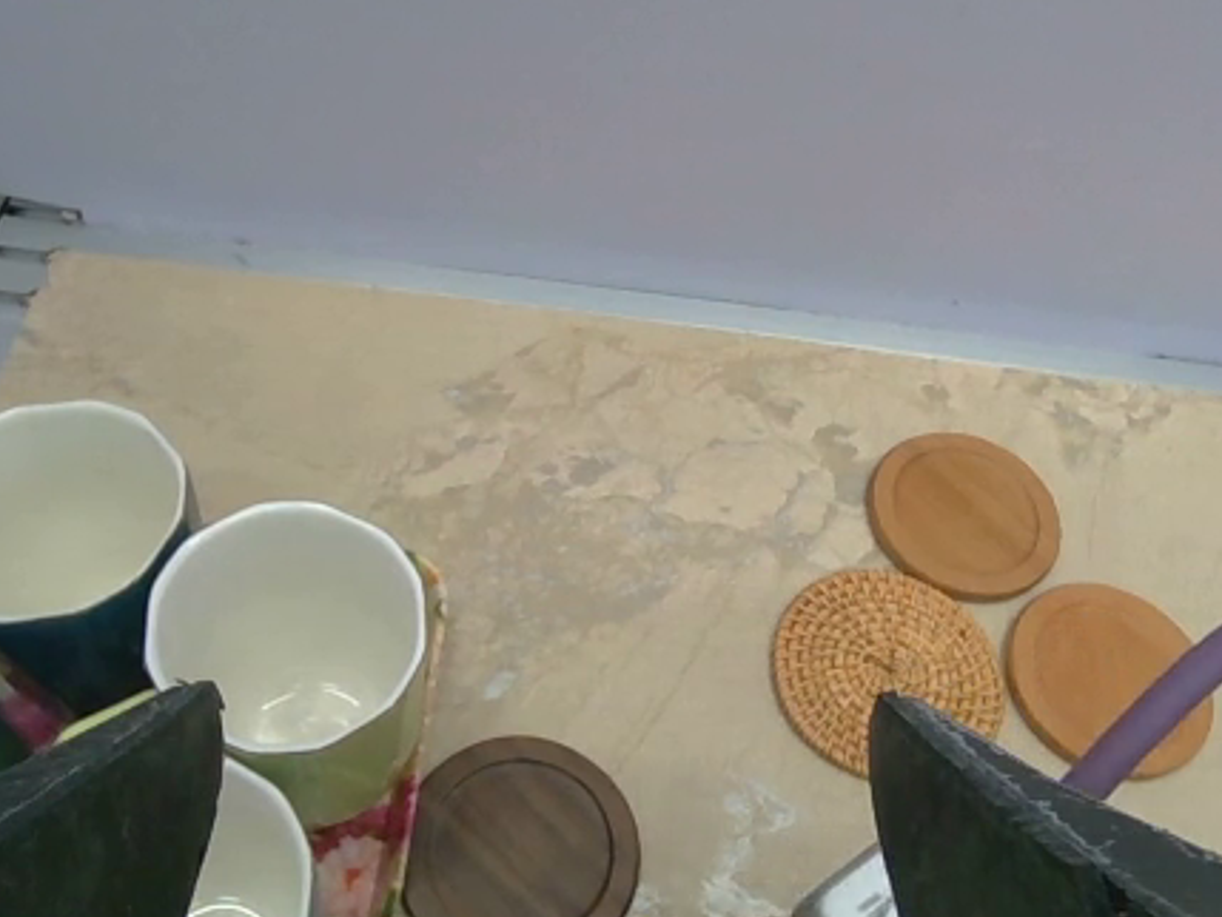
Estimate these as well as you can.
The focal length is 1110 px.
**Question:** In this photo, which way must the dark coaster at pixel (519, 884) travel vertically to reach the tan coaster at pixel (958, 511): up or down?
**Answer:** up

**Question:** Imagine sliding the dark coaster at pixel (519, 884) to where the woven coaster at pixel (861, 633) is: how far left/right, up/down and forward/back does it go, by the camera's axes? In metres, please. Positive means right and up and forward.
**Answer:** [0.141, 0.086, 0.070]

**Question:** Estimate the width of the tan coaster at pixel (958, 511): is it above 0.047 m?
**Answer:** Yes.

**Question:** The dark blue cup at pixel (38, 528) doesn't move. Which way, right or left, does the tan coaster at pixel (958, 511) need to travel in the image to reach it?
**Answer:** left

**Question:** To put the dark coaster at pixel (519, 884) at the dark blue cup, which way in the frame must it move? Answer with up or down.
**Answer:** up

